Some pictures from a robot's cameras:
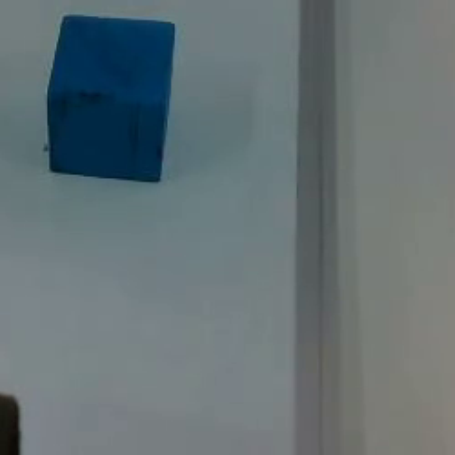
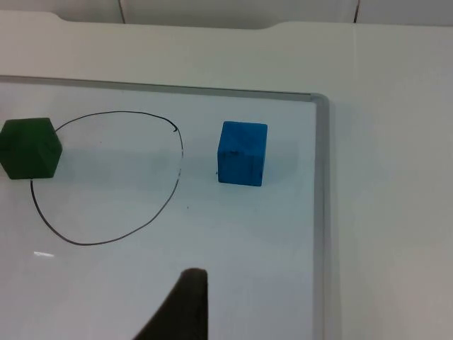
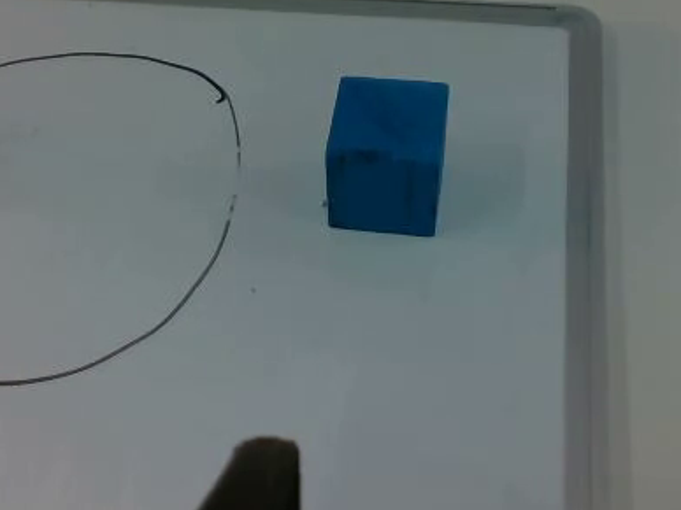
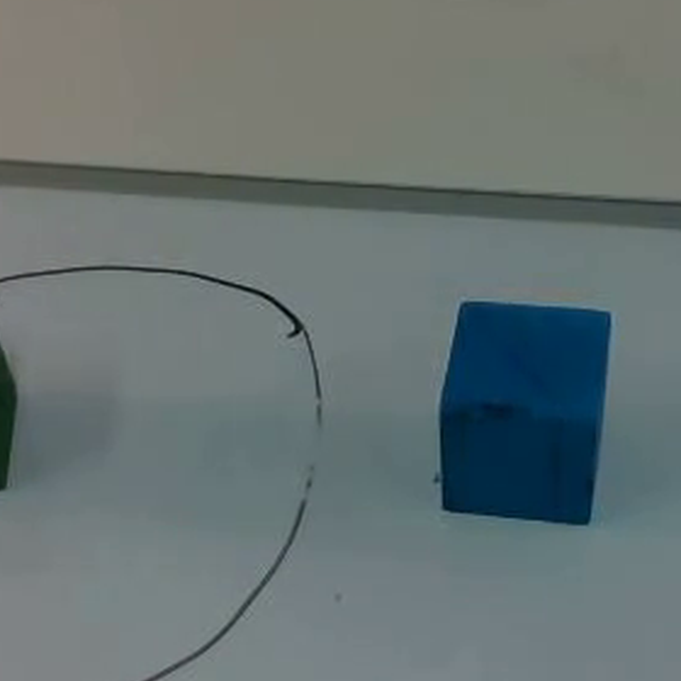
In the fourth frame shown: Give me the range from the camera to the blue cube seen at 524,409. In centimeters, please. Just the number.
44.2
